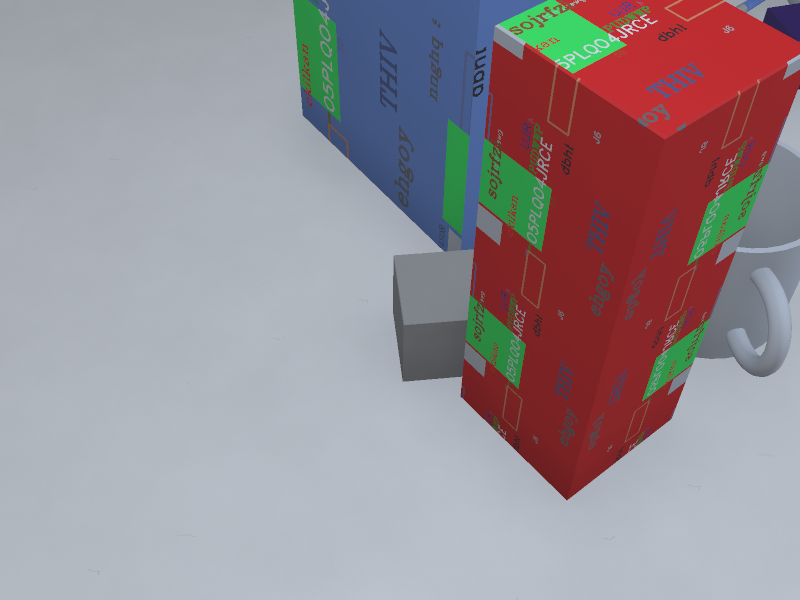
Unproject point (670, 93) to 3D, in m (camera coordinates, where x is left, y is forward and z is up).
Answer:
(-0.083, 0.301, 0.063)

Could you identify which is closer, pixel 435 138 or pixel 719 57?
pixel 719 57

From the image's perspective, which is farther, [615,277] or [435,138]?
[435,138]

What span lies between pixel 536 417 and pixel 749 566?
112mm

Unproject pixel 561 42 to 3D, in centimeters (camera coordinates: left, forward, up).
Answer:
(-5.2, 31.8, 8.3)

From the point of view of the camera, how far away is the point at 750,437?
1.546ft

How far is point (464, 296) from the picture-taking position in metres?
0.469

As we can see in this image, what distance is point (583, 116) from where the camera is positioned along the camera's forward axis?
311 mm

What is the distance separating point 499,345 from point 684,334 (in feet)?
0.255

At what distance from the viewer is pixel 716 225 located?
35.7cm

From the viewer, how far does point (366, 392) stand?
1.598ft

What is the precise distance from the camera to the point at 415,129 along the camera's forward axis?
514mm

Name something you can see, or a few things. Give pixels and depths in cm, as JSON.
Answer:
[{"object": "block", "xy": [431, 312], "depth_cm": 46.2}]

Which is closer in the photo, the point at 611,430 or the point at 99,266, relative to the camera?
the point at 611,430

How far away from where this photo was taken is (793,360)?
502 millimetres

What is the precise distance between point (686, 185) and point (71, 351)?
326 mm

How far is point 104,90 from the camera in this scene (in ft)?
2.113

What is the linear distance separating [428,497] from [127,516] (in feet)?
0.446
